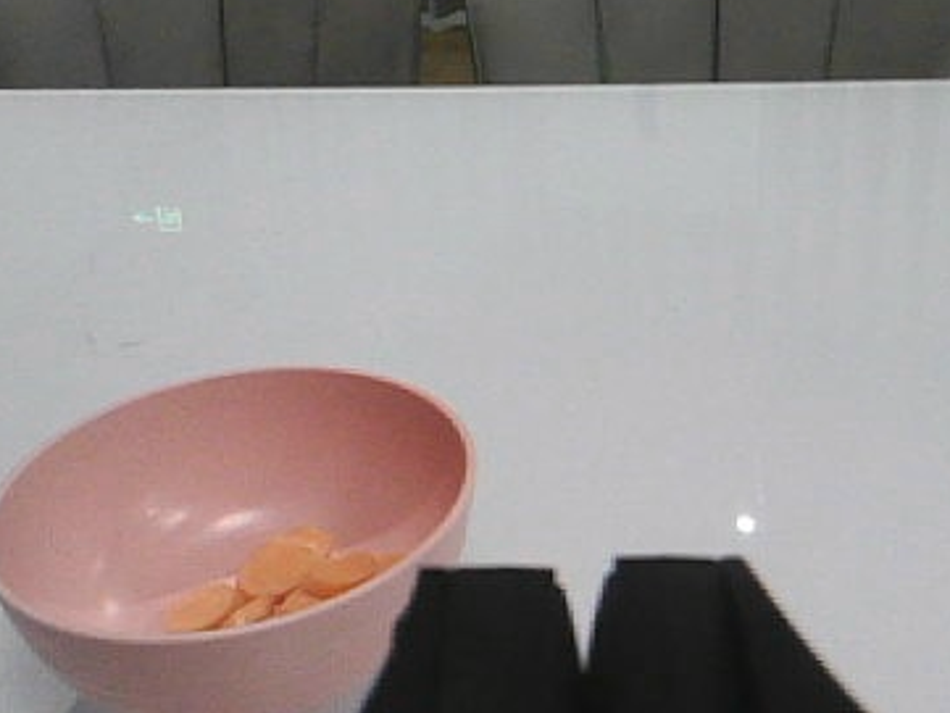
**Question:** Determine how far the end effector tips are from the bowl seen at <143, 506>. Give it in inches.
**Answer:** 12.6 in.

